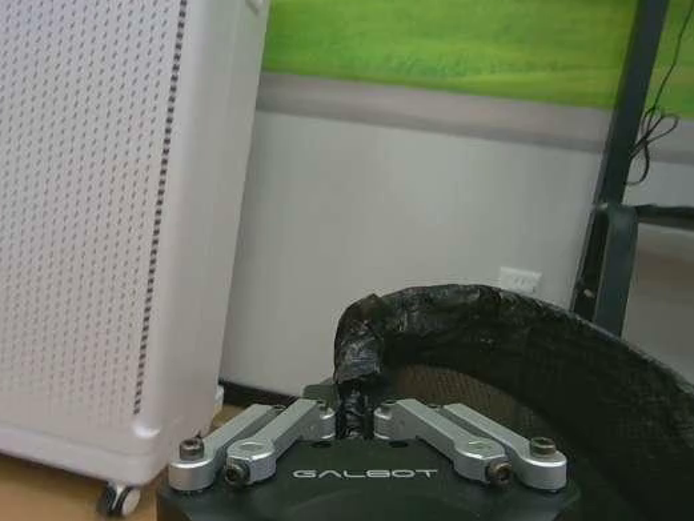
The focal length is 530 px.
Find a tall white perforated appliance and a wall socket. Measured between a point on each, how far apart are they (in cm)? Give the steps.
Tall white perforated appliance: pixel (75, 83), depth: about 72.0 cm
Wall socket: pixel (516, 280), depth: about 109.5 cm
Difference in the image plane: about 79.6 cm
Depth difference = 109.5 - 72.0 = 37.5 cm
Straight-line distance = sqrt(difference in the image plane^2 + depth difference^2) = sqrt(79.6^2 + 37.5^2) = 88.0 cm
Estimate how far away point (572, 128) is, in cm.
105.0
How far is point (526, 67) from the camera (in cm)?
105.3
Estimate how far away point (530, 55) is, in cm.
104.9
